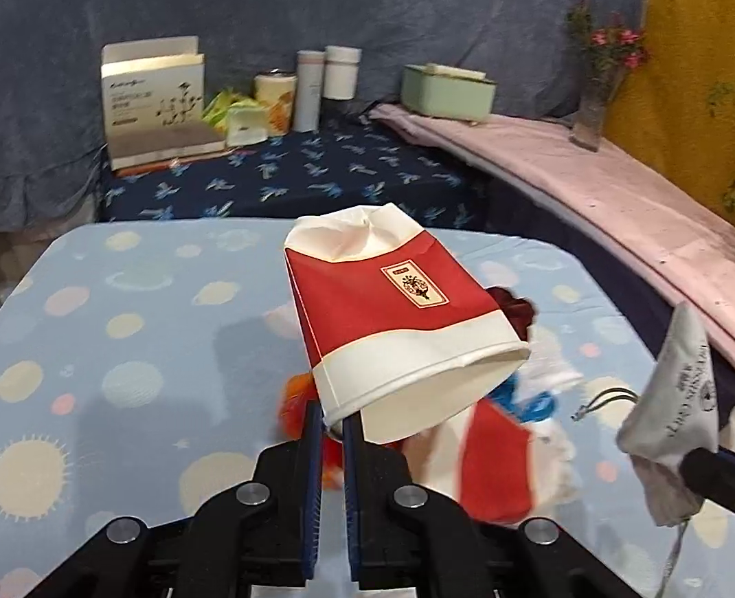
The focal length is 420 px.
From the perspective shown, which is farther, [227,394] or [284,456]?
[227,394]

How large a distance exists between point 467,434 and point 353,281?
113mm

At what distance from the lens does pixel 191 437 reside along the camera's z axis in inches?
9.55

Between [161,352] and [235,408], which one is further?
[161,352]

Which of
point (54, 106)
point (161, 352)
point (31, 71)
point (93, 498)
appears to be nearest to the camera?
point (93, 498)

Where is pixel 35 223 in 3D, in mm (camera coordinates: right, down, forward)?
(-666, -156, 649)

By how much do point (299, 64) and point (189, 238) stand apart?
23.37 inches

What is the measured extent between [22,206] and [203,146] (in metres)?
0.40

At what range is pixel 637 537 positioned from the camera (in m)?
0.21

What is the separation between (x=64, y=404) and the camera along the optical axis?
24.0 cm

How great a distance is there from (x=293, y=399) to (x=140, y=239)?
0.30 m

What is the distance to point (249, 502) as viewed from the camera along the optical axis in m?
0.07

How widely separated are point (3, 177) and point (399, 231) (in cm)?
81.8

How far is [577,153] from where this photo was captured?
0.94 metres

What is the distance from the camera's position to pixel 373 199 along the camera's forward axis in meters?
0.69

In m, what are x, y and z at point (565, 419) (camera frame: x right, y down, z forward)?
(0.158, 0.094, 0.298)

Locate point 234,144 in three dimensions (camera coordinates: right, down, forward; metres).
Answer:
(-0.256, -0.305, 0.759)

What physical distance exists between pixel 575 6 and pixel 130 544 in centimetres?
139.8

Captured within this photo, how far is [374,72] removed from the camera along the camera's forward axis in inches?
36.33

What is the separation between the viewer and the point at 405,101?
0.94m

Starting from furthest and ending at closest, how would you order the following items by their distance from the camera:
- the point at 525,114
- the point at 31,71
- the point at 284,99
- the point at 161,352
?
the point at 525,114
the point at 284,99
the point at 31,71
the point at 161,352

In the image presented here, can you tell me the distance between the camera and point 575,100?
1.15 m

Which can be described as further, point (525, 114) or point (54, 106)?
point (525, 114)
